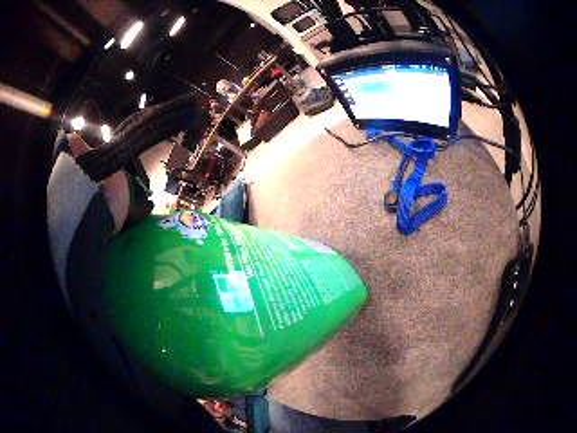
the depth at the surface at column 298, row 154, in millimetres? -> 236 millimetres
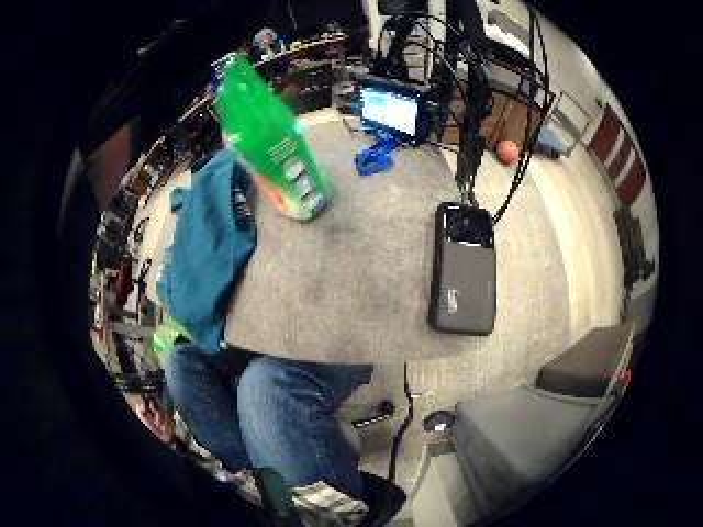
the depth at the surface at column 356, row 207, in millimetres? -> 215 millimetres
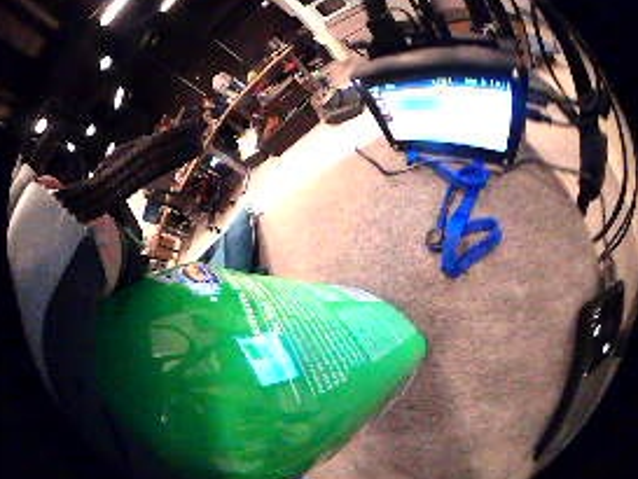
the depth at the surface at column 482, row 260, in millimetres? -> 102 millimetres
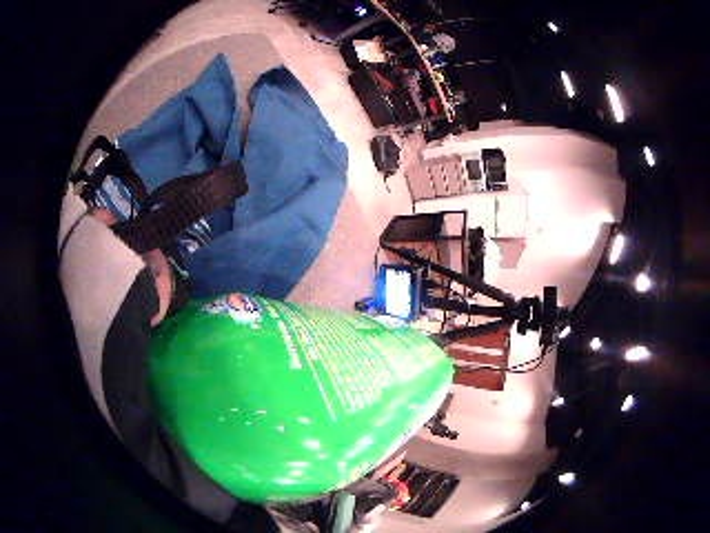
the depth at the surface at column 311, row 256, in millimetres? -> 191 millimetres
